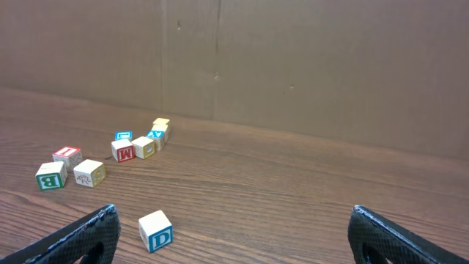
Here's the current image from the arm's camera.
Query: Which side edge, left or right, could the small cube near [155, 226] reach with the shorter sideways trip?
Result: left
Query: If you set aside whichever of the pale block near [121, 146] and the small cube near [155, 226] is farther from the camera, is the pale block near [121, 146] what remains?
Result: no
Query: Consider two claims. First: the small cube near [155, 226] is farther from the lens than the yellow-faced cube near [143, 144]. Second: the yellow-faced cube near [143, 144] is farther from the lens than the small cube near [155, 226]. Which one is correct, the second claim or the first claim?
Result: the second claim
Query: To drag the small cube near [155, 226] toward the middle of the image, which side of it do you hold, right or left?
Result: right
